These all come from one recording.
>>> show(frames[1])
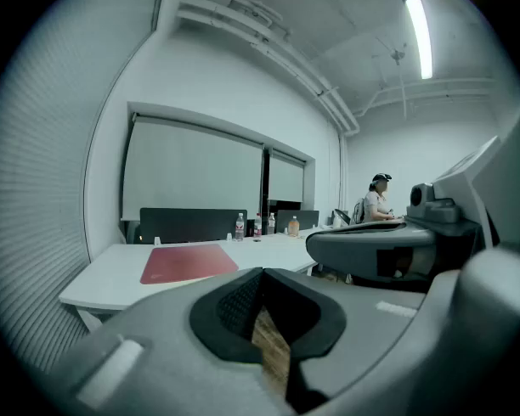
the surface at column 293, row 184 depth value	6 feet
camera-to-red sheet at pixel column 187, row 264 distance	2 feet
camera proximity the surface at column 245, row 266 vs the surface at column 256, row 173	the surface at column 245, row 266
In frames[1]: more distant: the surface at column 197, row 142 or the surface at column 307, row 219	the surface at column 307, row 219
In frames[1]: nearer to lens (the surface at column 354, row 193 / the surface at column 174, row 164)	the surface at column 174, row 164
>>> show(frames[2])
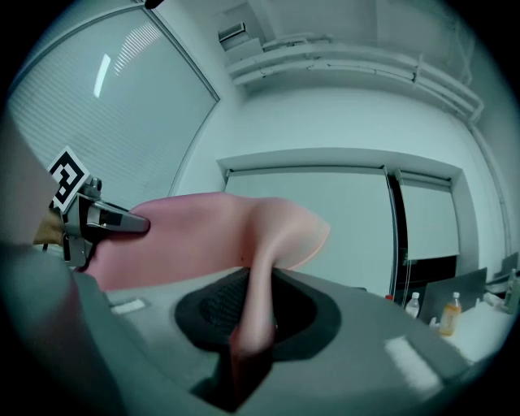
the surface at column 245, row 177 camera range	3 feet
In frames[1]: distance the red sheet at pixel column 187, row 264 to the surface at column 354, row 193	11 feet
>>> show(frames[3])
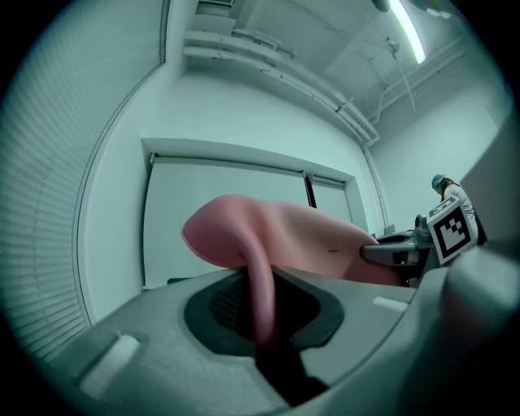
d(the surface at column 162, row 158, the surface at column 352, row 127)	10 feet
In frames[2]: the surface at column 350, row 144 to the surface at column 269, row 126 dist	2 feet
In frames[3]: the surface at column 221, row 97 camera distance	3 feet
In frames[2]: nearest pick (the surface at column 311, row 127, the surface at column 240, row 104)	the surface at column 311, row 127
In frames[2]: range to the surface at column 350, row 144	2 feet
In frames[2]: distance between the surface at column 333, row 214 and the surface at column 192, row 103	4 feet
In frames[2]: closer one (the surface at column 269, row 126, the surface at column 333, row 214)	the surface at column 333, row 214
